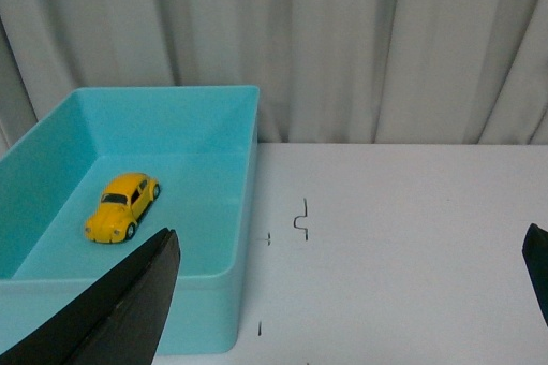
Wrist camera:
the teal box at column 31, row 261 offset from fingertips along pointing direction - 23.1 centimeters
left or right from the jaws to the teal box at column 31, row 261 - left
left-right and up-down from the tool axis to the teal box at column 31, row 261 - 28.4 centimeters left, then 24.7 centimeters down
